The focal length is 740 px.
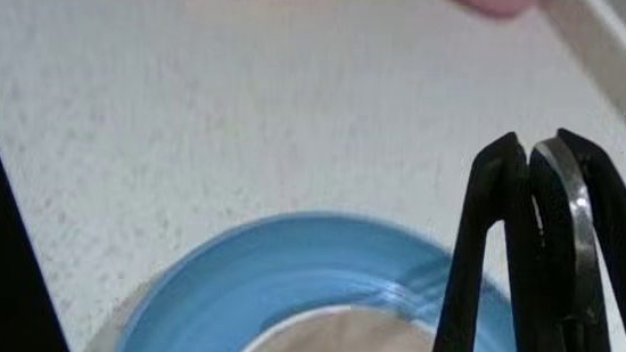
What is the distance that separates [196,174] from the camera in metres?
0.349

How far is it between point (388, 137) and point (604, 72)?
8.56 inches

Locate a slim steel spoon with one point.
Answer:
(581, 231)

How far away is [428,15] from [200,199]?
0.236m

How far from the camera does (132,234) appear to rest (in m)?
0.319

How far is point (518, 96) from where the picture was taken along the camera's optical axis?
0.482m

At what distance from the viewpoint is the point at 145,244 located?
319 mm

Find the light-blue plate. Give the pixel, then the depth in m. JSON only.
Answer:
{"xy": [228, 301], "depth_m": 0.298}

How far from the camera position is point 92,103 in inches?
13.96

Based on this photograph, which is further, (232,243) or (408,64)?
(408,64)

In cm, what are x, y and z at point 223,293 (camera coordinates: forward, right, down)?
(29.8, -3.3, 4.6)

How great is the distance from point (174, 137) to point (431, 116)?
154mm

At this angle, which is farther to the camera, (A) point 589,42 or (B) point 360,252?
(A) point 589,42

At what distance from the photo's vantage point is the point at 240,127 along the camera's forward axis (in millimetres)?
377

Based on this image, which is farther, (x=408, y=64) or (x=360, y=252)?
(x=408, y=64)

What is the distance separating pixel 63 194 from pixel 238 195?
0.233ft

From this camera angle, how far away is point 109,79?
1.204ft

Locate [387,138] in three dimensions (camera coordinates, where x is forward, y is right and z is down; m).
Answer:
(0.411, 0.042, -0.021)

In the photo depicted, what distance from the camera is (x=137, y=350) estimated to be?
26.3 centimetres
